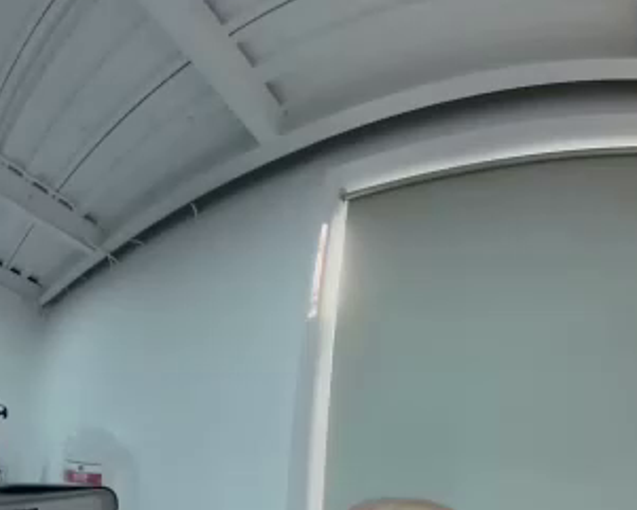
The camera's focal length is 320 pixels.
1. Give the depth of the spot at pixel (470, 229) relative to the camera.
Approx. 120.7 cm
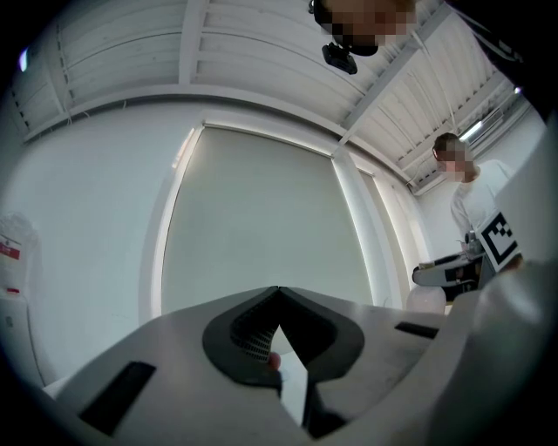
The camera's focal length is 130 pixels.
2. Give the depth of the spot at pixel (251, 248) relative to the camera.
Approx. 76.2 cm
